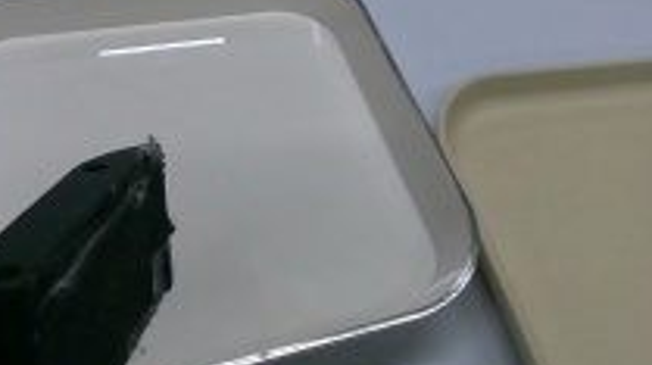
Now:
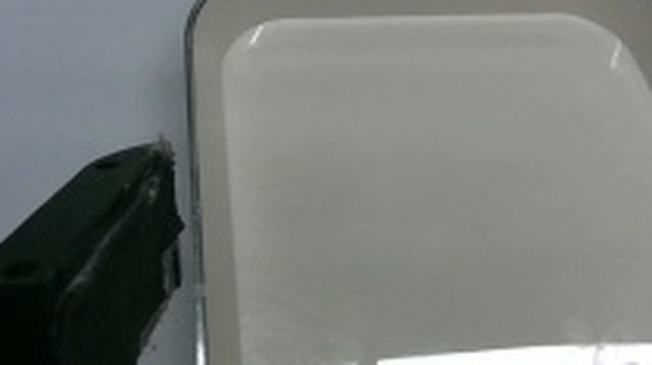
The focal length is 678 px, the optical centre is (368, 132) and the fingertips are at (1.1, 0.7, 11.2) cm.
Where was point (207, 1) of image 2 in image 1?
out of view
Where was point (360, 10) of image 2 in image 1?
[84, 25]
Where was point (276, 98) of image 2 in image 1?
out of view
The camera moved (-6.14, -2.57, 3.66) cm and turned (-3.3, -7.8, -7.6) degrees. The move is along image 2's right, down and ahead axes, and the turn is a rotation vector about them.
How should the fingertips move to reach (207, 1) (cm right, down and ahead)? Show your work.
Same point in image 1: out of view, so can't triangulate
Depth by eye ≈ 19.9 cm
Right of the camera = (x - centre x) * depth / focal length = (207 - 368) * 19.9 / 678 = -4.7 cm
Down from the camera = (y - centre y) * depth / focal length = (1 - 132) * 19.9 / 678 = -3.8 cm
Offset = (right, down, depth) - fingertips = (-4.7, -3.8, 19.9) - (1.1, 0.7, 11.2) = (-5.8, -4.5, 8.7) cm
Between the fingers? no
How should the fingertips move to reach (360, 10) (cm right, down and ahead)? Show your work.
Same point in image 1: (84, 25)
Lens distortion: small
With the camera's turn undone = (84, 25) rotated by (3.3, 7.8, 7.6) degrees = (203, -39)
Parallax in x = 203 - 360 = -157 px
Pixels from centre = 203 - 368 = -165 px
Depth = (focal length * move right - pixels from centre * move ahead) / parallax = (678 * (-6.14) - (-165) * 3.66) / (-157) = (-4162.92 - (-603.9)) / (-157) = -3559.02 / (-157) = 22.7 cm
Right of the camera = (x - centre x) * depth / focal length = (360 - 368) * 22.7 / 678 = -0.3 cm
Down from the camera = (y - centre y) * depth / focal length = (10 - 132) * 22.7 / 678 = -4.1 cm
Offset = (right, down, depth) - fingertips = (-0.3, -4.1, 22.7) - (1.1, 0.7, 11.2) = (-1.4, -4.8, 11.5) cm
Between the fingers? no
